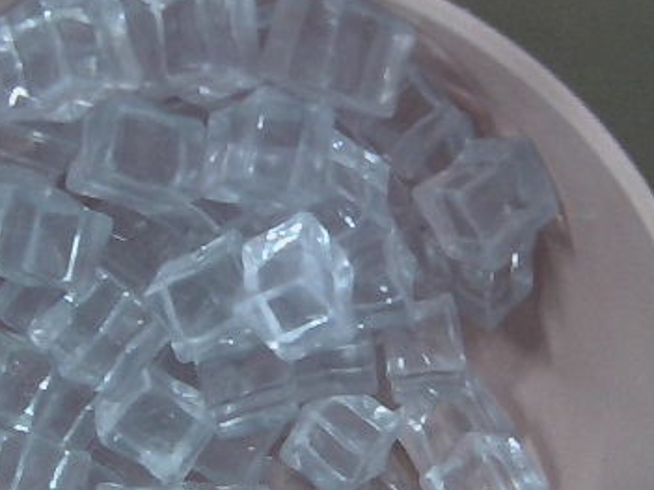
From the camera's viewpoint, the closer of the spot at (60, 6) and the spot at (435, 379) is the spot at (60, 6).
When the spot at (265, 231) and the spot at (459, 408) are compared by distance to the camera, the closer is the spot at (265, 231).
The spot at (19, 360) appears at a camera distance of 8.2 in.
The camera depth at the spot at (576, 299) is 8.5 in.
From the spot at (60, 6) to the spot at (435, 379) it is 4.9 in.
